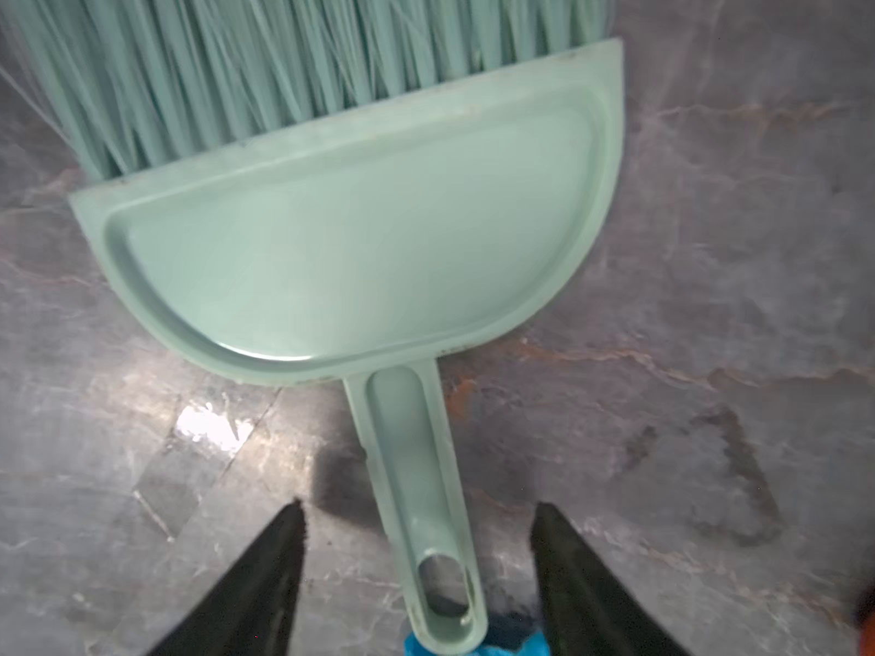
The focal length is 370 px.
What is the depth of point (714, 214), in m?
0.09
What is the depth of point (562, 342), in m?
0.09
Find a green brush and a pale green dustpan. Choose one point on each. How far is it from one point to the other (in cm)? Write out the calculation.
Green brush: pixel (351, 170), depth ≈ 8.6 cm
Pale green dustpan: pixel (354, 243), depth ≈ 9.1 cm
Difference across the image ≈ 1.5 cm
Depth difference = 9.1 − 8.6 = 0.5 cm
Distance = √(difference across the image² + depth difference²) = √(1.5² + 0.5²) = 1.6 cm
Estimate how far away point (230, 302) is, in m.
0.10
